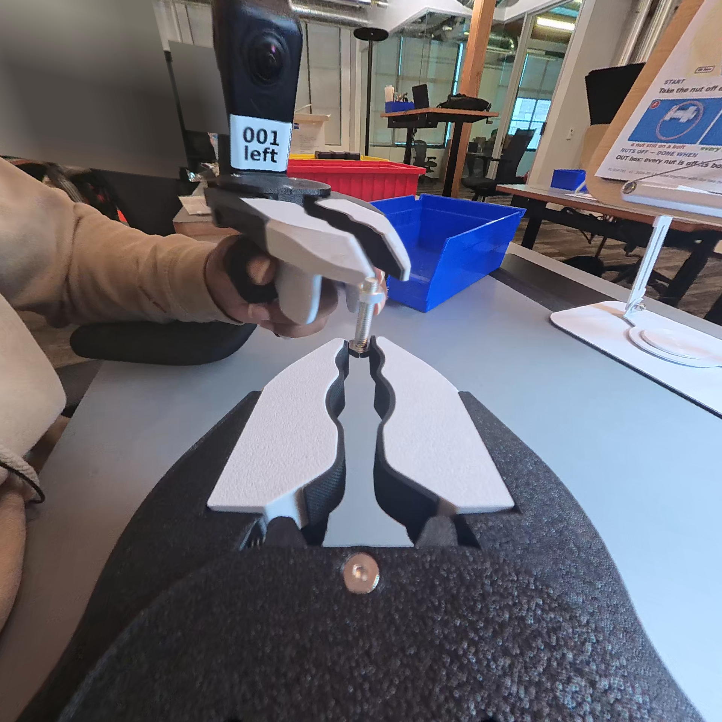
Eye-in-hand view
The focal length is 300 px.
Estimate, in the real 3D scene, the distance from point (251, 429) to point (524, 542).
=> Around 6.7cm.
please estimate depth for point (622, 476)
=> Around 22.1cm.
Tell me how far into the scene point (246, 343) sits, measured from the camera.
=> Around 34.6cm.
What's the depth to point (629, 52)?
=> Around 363.0cm.
Judging from the image, how far is point (246, 343) from point (622, 476)?
=> Around 36.0cm.
Report the depth value at point (544, 67).
=> Around 470.0cm.
Checking: how far is point (544, 67) from point (175, 411)?
=> Around 706.4cm.
the camera and point (175, 411) less than 10cm apart?
=> No.
